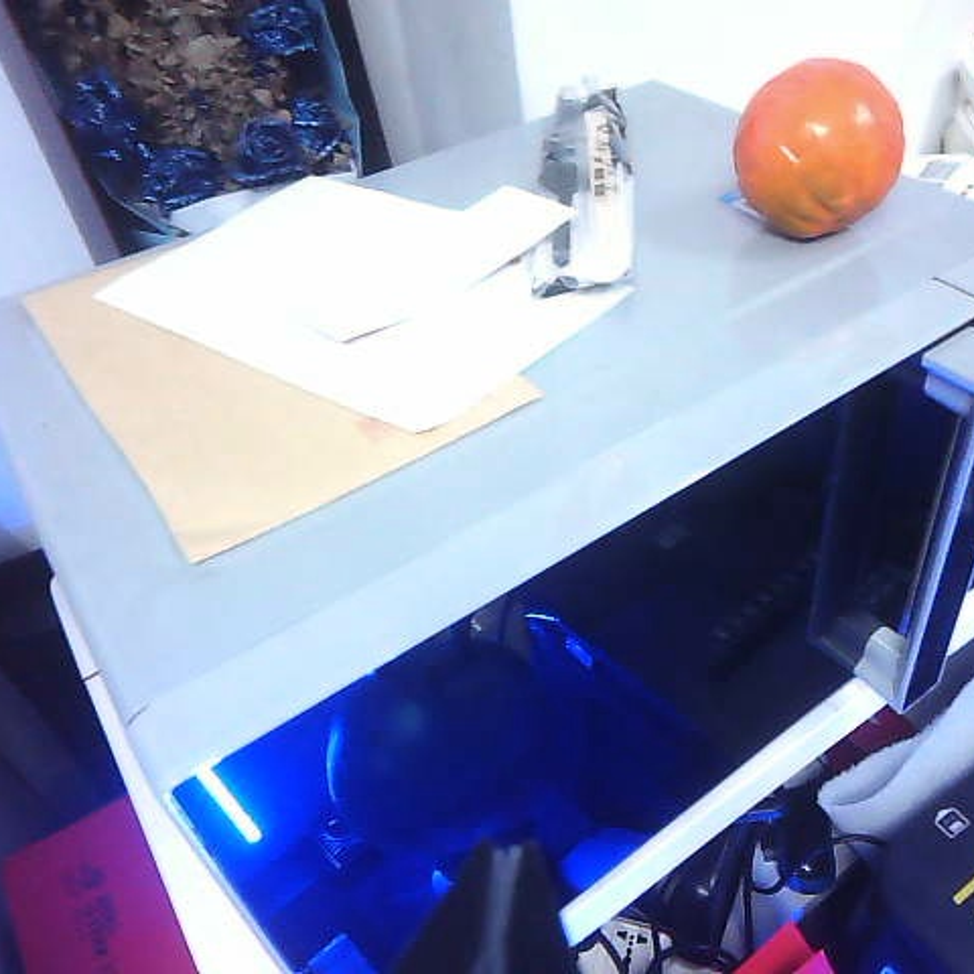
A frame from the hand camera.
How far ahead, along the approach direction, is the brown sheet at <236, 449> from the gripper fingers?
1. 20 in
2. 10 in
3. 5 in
2

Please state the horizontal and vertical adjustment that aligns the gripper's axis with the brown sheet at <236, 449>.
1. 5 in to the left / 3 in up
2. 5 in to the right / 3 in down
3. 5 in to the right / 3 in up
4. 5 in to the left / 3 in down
4

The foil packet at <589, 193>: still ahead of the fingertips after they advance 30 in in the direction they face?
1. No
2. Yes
1

